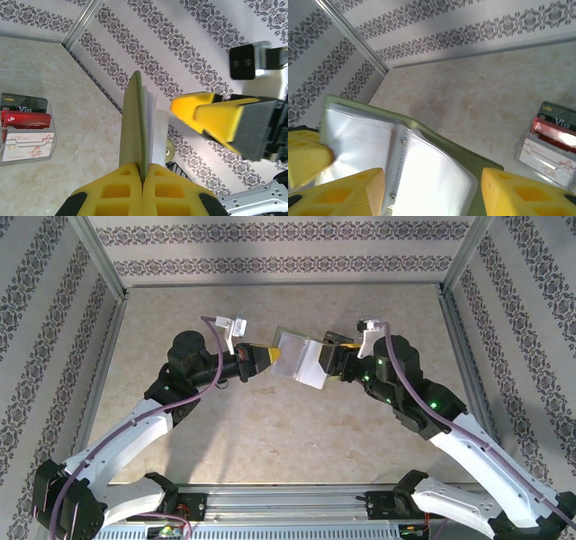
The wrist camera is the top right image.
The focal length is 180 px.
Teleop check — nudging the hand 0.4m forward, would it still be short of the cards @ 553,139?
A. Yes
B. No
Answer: B. No
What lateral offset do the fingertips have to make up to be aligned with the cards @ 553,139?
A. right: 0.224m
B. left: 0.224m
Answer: A. right: 0.224m
